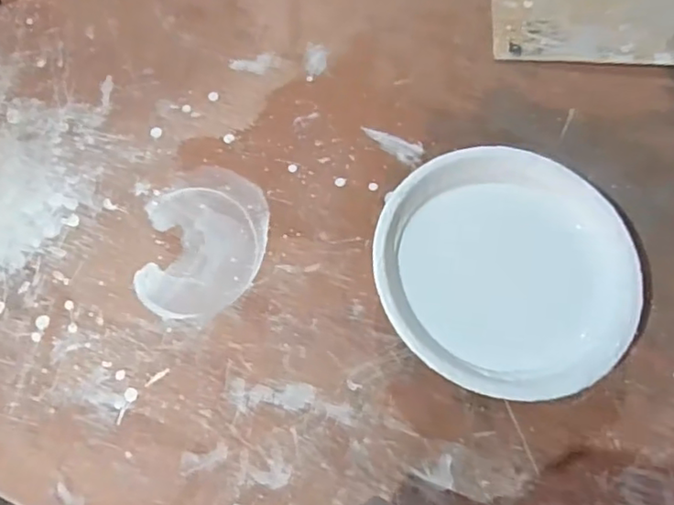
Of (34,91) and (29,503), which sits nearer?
(29,503)

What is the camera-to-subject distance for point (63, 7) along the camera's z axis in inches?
20.62

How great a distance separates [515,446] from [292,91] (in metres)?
0.325

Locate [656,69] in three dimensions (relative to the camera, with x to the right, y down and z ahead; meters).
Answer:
(0.264, -0.158, 0.550)

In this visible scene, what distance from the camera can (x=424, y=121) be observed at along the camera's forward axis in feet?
1.711

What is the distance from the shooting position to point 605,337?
1.407 ft

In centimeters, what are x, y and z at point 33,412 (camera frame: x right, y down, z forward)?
(-22.4, 11.6, 42.2)

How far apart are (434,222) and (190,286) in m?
0.189

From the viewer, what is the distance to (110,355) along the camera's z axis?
0.440m

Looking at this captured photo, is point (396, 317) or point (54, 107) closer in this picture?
point (396, 317)

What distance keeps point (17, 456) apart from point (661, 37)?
0.619 metres

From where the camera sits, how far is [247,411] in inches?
17.26

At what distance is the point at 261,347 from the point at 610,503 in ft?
0.843

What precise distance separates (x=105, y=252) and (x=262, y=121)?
171mm

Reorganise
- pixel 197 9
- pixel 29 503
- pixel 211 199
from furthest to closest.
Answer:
pixel 197 9 → pixel 211 199 → pixel 29 503

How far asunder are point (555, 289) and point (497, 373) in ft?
0.242

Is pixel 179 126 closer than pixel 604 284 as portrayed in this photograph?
No

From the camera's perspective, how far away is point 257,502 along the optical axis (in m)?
0.424

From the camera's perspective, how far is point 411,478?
43.7 cm

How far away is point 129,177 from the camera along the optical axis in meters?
0.480

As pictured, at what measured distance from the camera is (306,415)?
442 millimetres

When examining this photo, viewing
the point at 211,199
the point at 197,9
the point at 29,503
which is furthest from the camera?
the point at 197,9

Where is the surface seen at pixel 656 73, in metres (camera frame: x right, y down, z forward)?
(0.264, -0.154, 0.549)
